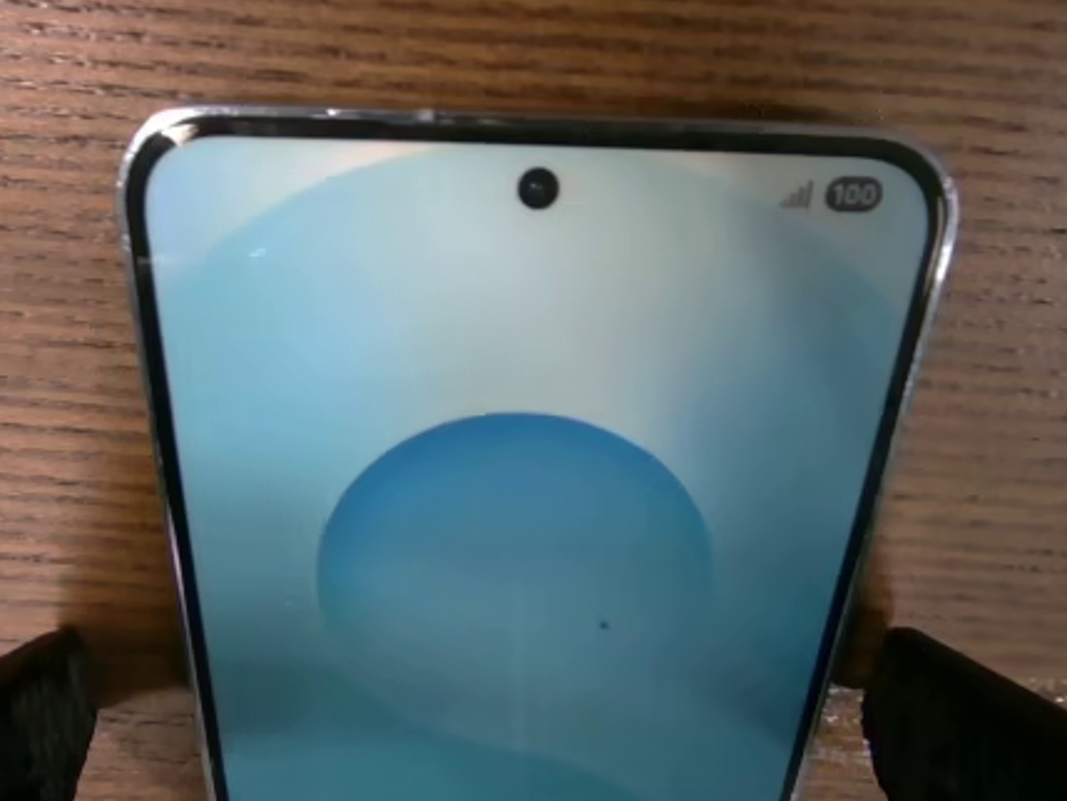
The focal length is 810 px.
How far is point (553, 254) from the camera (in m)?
0.071
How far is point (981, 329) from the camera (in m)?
0.083
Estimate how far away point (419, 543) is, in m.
0.082
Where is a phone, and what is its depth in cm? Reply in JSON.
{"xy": [531, 337], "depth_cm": 7.4}
